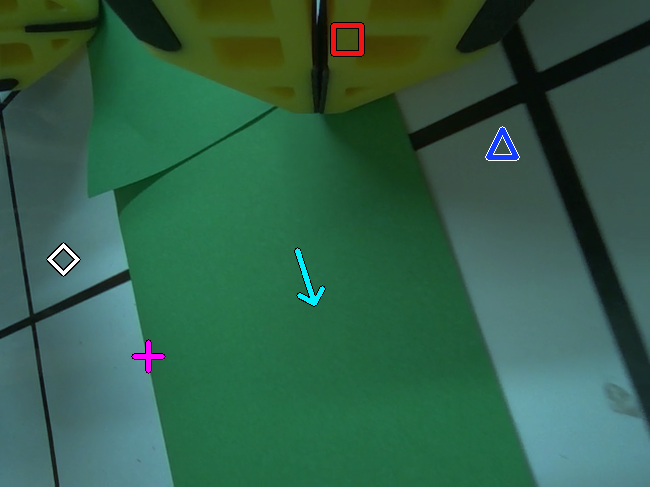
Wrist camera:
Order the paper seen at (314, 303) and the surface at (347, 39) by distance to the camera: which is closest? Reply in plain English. Looks like the surface at (347, 39).
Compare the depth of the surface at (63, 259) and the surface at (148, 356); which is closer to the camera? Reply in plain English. Should be the surface at (148, 356).
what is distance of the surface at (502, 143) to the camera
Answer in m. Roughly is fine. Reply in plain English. Roughly 0.08 m from the viewpoint.
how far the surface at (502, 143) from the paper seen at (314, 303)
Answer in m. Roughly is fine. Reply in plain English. They're about 0.05 m apart.
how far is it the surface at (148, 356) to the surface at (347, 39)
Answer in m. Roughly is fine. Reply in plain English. That's roughly 0.11 m.
